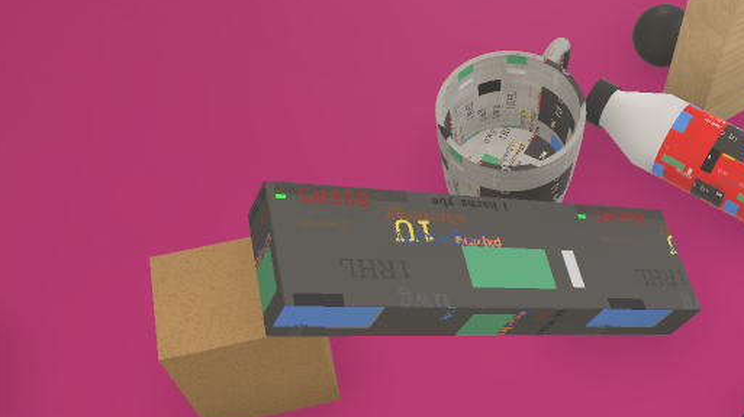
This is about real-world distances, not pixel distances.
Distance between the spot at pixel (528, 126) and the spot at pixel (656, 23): 11 centimeters
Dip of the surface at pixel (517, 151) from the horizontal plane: 0°
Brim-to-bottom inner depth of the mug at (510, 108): 7 centimeters
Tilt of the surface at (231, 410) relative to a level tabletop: 90°
